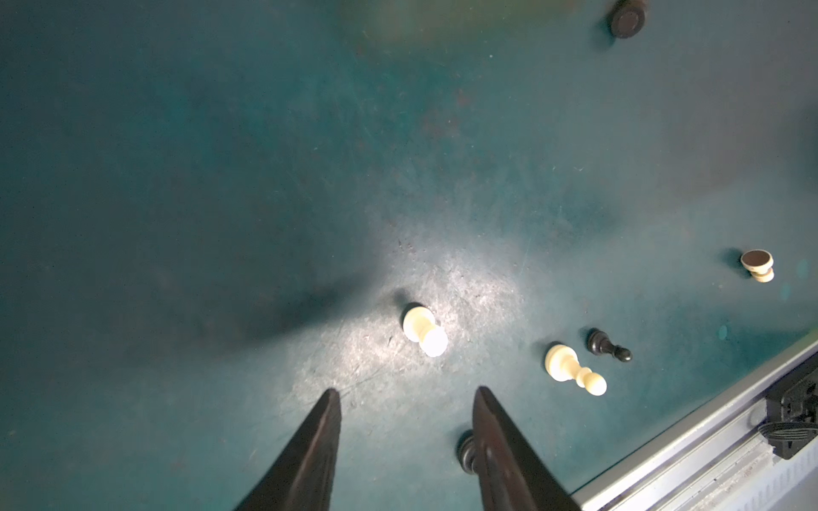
The axial distance from the jaws to the toppled cream-white pawn @ (421, 331) is 4.3 centimetres.
Lining my fingers up with the toppled cream-white pawn @ (421, 331) takes a sideways move of 0.8 centimetres right.
